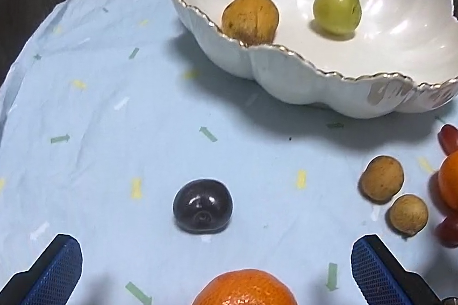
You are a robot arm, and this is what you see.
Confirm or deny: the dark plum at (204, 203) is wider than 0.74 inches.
Yes
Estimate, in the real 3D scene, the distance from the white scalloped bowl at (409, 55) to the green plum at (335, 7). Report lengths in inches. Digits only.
3.6
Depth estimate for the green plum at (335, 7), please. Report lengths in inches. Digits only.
10.8
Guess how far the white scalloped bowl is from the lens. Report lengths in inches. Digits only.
11.0
